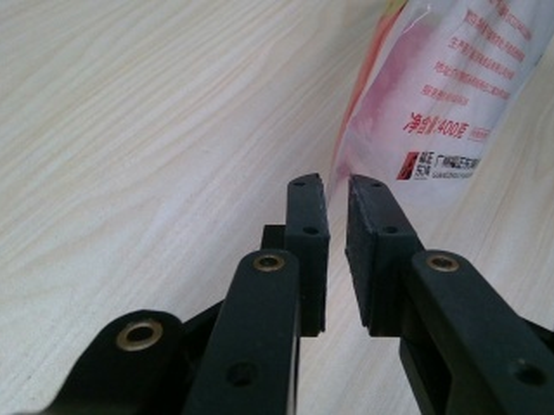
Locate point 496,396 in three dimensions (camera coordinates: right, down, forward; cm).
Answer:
(2.6, 2.3, 4.3)

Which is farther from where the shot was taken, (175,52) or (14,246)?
(175,52)

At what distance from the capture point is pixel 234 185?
214mm

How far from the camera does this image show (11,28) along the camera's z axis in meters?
0.262

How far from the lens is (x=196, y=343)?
0.065 meters

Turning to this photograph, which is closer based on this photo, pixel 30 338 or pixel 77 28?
pixel 30 338

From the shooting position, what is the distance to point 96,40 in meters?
0.264

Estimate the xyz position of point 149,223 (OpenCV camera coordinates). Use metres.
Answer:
(-0.065, 0.008, 0.199)

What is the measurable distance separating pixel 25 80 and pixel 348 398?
0.257 m

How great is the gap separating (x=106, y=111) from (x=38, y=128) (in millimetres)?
36

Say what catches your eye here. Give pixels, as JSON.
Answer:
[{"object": "pouch", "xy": [452, 89]}]

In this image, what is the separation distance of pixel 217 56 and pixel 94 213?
0.137m

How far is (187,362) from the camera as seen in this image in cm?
6.2

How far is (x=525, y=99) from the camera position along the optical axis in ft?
0.887

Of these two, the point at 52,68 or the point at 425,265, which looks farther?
the point at 52,68

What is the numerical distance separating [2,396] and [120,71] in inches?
7.39

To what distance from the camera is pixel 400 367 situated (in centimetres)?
17.1

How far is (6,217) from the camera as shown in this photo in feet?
0.644
